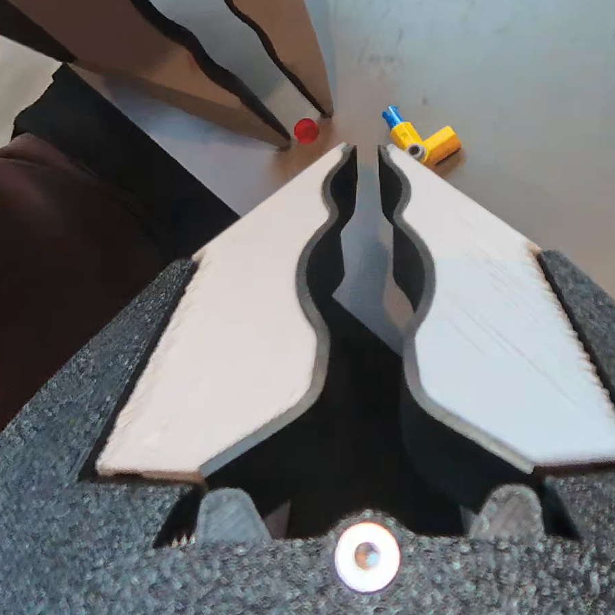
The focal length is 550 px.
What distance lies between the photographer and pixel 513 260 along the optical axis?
9.2 cm

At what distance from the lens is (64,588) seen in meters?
0.062

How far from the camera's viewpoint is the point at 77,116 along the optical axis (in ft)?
1.237

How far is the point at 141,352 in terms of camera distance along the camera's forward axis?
0.274 feet

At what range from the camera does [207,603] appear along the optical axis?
0.056 metres

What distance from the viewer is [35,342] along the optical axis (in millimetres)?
226

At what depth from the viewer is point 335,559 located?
0.188 ft

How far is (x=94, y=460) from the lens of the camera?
0.237 feet
